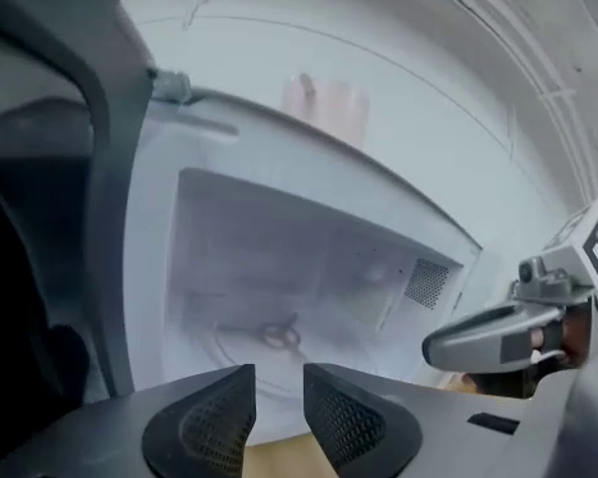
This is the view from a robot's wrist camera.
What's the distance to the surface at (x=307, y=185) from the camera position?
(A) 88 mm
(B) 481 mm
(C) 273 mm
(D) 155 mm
(A) 88 mm
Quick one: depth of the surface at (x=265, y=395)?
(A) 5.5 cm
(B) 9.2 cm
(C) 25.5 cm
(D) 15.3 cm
(D) 15.3 cm
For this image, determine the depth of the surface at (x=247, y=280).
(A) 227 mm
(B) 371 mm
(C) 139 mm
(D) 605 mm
(B) 371 mm
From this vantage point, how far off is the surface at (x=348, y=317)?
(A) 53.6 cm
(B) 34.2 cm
(B) 34.2 cm
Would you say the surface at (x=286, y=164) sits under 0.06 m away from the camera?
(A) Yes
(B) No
(B) No
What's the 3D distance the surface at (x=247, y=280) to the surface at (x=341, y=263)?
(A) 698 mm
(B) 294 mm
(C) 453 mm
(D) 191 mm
(D) 191 mm
